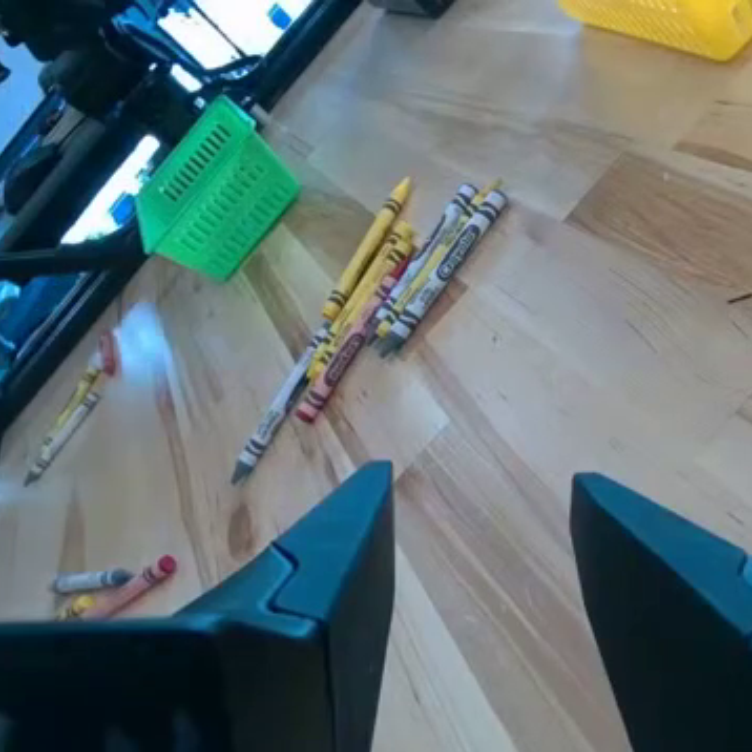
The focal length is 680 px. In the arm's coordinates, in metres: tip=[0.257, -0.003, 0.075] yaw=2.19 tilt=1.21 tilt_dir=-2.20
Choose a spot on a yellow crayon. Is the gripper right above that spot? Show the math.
Yellow crayon: at (351, 274)
Spot straight below the gripper: (723, 650)
Offset right in the picture ≈ -0.131 m
Offset up in the picture ≈ 0.222 m
Picture right, in the arm's axes = (cos(yaw), sin(yaw)) = (cos(2.19), sin(2.19)) = (-0.580, 0.814)
Picture up, in the arm's axes = (-sin(yaw), cos(yaw)) = (-0.814, -0.580)
Move = offset right × picture right + offset up × picture up = -0.131 × (-0.580, 0.814) + 0.222 × (-0.814, -0.580) = (-0.105, -0.235) m
Goal = tip + move = (0.257, -0.003) + (-0.105, -0.235) = (0.152, -0.238) m
Length of the move = √((-0.105)² + (-0.235)²) = 0.257 m
Lined up (within 0.02 m)? 0.257 ≥ 0.02, so no
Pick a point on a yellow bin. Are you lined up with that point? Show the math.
Yellow bin: at (702, 38)
Spot straight below the gripper: (723, 650)
Offset right in the picture ≈ 0.061 m, ignoring height (the point only appears left of the landing spot because of the viewpoint)
Offset up in the picture ≈ 0.208 m
Picture right, in the arm's axes = (cos(yaw), sin(yaw)) = (cos(2.19), sin(2.19)) = (-0.580, 0.814)
Picture up, in the arm's axes = (-sin(yaw), cos(yaw)) = (-0.814, -0.580)
Move = offset right × picture right + offset up × picture up = 0.061 × (-0.580, 0.814) + 0.208 × (-0.814, -0.580) = (-0.205, -0.071) m
Goal = tip + move = (0.257, -0.003) + (-0.205, -0.071) = (0.052, -0.074) m
Length of the move = √((-0.205)² + (-0.071)²) = 0.217 m
Lined up (within 0.02 m)? 0.217 ≥ 0.02, so no
